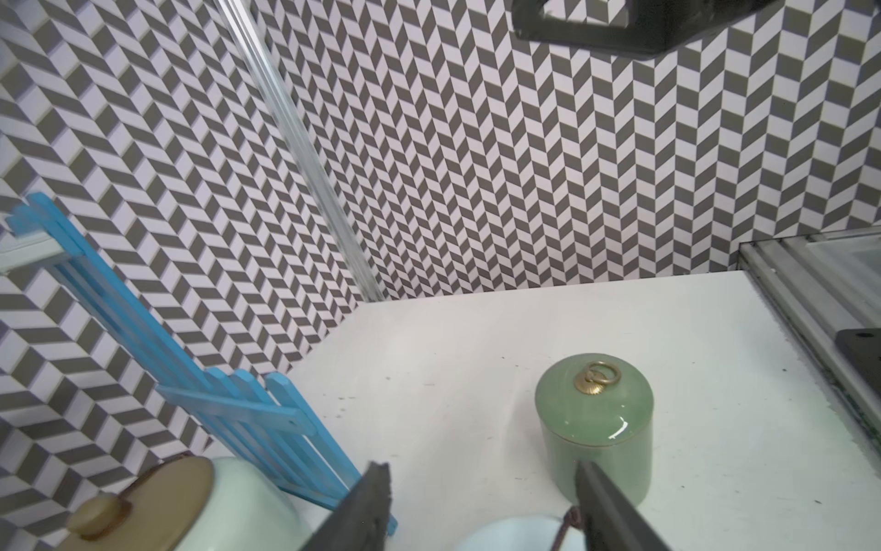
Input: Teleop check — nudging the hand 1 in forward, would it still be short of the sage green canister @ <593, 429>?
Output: yep
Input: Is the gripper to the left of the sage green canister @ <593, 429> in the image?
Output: yep
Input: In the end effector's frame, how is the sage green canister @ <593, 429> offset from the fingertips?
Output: right by 3.2 in / down by 2.9 in / forward by 3.1 in
